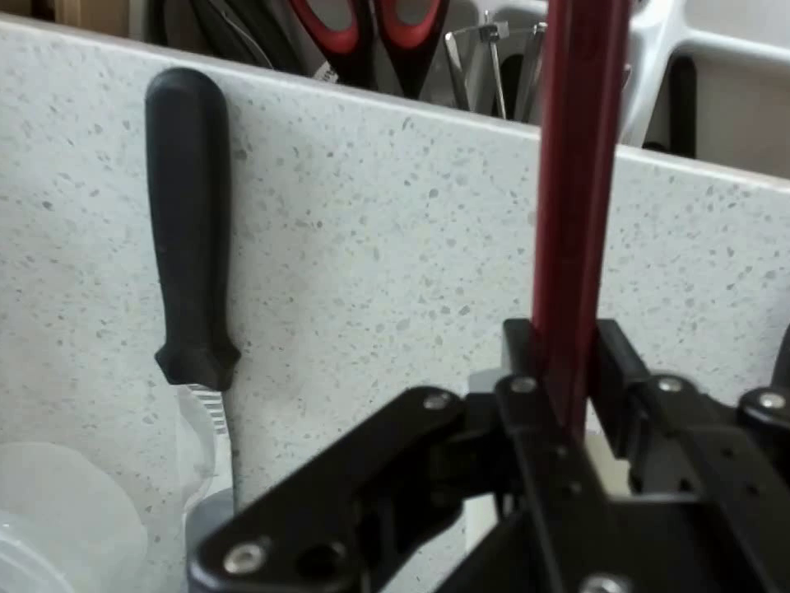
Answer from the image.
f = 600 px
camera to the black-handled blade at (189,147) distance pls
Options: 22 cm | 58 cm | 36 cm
22 cm
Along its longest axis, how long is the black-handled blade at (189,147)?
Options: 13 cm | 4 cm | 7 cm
13 cm
